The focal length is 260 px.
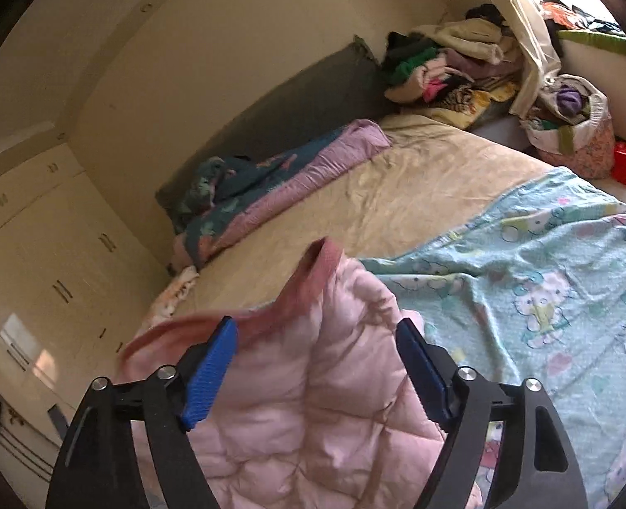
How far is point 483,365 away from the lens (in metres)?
0.22

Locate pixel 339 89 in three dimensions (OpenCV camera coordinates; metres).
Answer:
(0.181, -1.146, 1.503)

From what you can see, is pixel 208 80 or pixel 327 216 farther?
pixel 208 80

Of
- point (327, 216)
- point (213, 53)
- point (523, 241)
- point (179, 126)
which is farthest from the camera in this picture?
point (179, 126)

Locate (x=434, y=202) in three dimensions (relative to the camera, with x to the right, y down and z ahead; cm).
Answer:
(27.5, -11.9, 52.5)

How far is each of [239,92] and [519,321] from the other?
2193 millimetres

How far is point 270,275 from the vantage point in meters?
0.74

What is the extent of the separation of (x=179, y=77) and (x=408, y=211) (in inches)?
88.31

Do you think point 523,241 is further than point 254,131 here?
No

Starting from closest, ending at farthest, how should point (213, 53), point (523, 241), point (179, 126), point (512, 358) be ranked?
point (512, 358)
point (523, 241)
point (213, 53)
point (179, 126)

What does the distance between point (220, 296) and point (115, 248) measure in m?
2.17

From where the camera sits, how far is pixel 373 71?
55.13 inches

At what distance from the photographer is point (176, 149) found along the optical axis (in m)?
1.92

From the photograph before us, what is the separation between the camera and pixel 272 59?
5.100ft

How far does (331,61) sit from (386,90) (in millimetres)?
450

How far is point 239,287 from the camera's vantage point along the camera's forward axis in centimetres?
81.1

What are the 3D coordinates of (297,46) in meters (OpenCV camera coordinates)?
(-0.127, -1.622, 1.493)

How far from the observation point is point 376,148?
98.4cm

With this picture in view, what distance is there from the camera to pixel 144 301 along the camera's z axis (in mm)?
2198

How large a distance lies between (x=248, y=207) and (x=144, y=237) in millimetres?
2030

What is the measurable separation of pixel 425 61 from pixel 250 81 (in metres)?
1.33

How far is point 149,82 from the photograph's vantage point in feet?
5.14

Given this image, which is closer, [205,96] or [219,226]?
[219,226]
